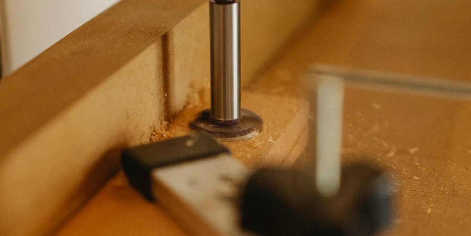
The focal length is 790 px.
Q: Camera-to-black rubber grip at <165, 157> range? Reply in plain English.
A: The depth at the black rubber grip at <165, 157> is 0.328 meters.
